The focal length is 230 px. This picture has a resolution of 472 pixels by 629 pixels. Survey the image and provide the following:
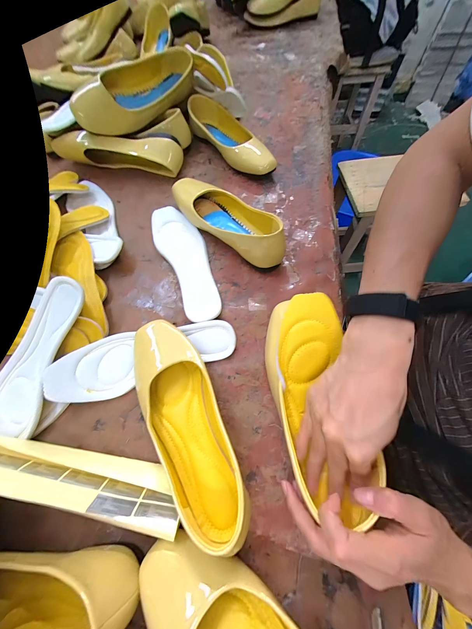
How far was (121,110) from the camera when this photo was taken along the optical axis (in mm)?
416

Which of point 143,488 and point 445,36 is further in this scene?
point 445,36

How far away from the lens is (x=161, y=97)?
0.453 meters

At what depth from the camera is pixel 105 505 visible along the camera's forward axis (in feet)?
0.702

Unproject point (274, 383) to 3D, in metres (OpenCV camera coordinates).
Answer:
(0.046, 0.082, 0.268)

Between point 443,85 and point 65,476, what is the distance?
268.2cm

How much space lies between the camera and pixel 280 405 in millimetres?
253

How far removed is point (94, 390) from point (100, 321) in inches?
3.71

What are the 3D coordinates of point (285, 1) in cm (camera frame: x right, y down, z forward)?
(15.4, -97.2, 70.5)

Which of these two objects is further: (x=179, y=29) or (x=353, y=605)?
(x=179, y=29)

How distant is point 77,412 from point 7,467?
7.3 cm

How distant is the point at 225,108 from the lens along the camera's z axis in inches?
18.68

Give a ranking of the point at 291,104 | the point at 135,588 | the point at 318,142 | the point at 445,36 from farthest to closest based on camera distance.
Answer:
the point at 445,36 > the point at 291,104 > the point at 318,142 > the point at 135,588

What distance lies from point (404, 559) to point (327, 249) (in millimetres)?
356

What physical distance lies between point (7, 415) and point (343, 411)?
0.383 meters

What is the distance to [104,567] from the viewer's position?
0.197m

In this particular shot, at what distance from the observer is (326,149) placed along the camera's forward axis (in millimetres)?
479

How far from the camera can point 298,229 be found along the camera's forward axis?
39.4 cm

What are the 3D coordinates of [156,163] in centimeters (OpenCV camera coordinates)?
(-15.4, -29.1, 43.8)

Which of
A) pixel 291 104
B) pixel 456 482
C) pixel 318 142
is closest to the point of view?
pixel 456 482

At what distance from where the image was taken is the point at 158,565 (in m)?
0.206

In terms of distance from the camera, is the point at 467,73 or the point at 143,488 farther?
the point at 467,73

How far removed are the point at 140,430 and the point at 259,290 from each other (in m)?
0.246
